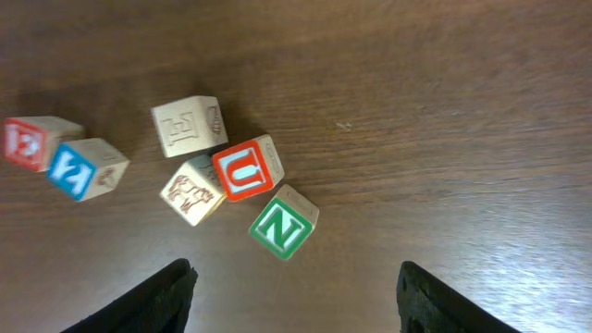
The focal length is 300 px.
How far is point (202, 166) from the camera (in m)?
0.184
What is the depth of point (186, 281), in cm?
9.0
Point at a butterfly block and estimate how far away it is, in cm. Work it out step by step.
Pixel: (89, 165)
Edge pixels: (58, 147), (114, 188)
Size in pixels = √((114 − 58)² + (188 − 147)²) = 69 px
Actual size ≈ 4.6 cm
Depth = focal length × actual size ÷ size in pixels = 300 × 4.6 ÷ 69 = 20.0 cm
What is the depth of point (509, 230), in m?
0.184
